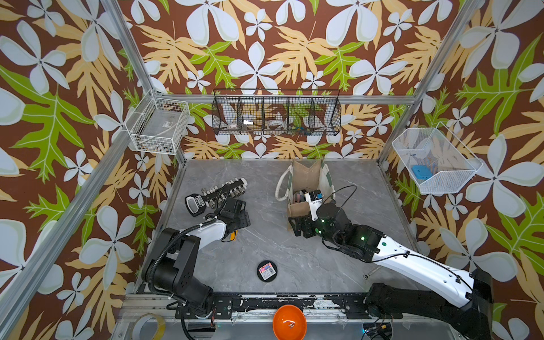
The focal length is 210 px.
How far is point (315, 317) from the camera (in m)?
0.747
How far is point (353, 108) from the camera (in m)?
1.004
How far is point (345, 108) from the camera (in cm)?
100.7
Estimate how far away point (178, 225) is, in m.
0.967
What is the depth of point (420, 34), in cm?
77.3
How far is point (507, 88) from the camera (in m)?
0.586
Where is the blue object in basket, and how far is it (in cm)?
(421, 172), 82.3 cm
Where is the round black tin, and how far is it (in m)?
(267, 271), 0.820 m
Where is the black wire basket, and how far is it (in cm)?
(248, 112), 99.8 cm
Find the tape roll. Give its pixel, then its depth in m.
(159, 335), 0.670 m
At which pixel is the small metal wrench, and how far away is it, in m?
(366, 276), 0.822 m
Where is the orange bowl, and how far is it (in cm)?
(289, 322), 71.9 cm
